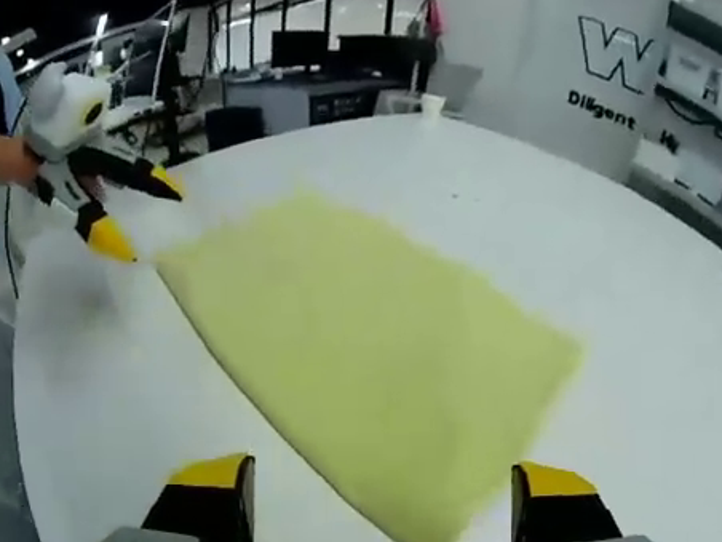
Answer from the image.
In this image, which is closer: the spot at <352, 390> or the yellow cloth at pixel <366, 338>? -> The spot at <352, 390>
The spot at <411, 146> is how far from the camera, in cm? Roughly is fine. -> 68 centimetres
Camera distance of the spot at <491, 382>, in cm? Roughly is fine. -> 21 centimetres
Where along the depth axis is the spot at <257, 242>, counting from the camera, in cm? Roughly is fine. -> 34 centimetres
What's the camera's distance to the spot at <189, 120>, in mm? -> 3860 millimetres
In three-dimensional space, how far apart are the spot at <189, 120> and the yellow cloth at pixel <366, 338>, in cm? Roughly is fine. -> 481 centimetres
